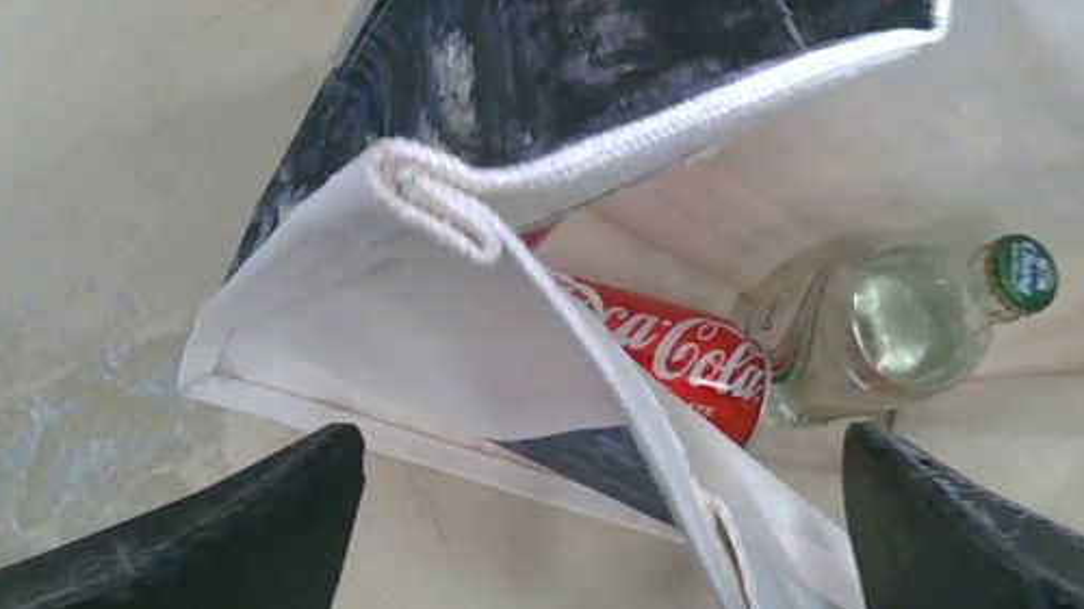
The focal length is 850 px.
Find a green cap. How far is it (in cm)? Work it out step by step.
Pixel: (1024, 280)
Endpoints: (1023, 237), (1023, 313)
Apparent span = 313 - 237 = 76 px
Physical span ~ 2.6 cm
Depth = focal length * physical span / apparent span = 850 * 2.6 / 76 = 29.1 cm
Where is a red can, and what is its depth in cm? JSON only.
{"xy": [692, 352], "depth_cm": 33.7}
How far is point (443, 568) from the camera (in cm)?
34.2
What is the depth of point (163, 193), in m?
0.338
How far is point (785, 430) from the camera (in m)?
0.408
